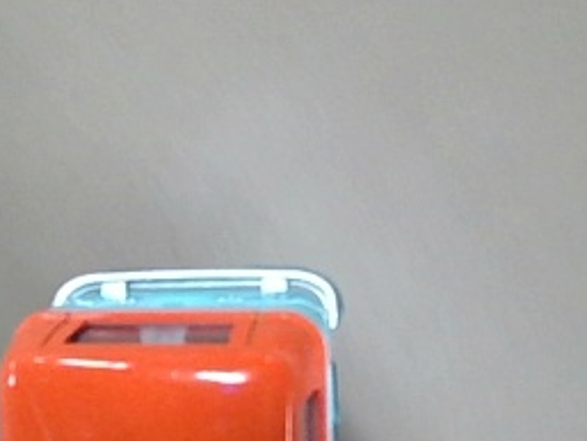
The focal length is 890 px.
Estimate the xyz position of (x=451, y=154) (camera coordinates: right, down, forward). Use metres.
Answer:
(0.054, -0.022, 0.313)

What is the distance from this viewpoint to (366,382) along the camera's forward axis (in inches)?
11.96

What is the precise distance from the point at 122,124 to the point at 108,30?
3.3cm

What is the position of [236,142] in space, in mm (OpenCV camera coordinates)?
(-20, -26, 312)

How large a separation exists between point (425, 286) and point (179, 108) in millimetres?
106

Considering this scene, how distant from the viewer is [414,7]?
318 millimetres

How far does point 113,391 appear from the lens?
114 millimetres

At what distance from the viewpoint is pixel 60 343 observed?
120 mm

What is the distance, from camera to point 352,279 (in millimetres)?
308

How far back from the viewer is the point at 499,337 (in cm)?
30.6

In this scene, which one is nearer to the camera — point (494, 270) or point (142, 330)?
point (142, 330)

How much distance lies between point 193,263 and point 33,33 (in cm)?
9.9

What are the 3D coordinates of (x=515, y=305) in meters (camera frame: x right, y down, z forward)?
(0.076, 0.030, 0.308)

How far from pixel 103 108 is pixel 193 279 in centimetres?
7.6

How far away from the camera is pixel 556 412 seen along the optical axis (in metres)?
0.304

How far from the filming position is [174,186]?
0.310 meters

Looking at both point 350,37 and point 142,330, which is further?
point 350,37

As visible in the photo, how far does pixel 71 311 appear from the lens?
133 mm

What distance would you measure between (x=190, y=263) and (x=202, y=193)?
25 millimetres

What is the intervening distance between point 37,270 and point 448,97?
155mm
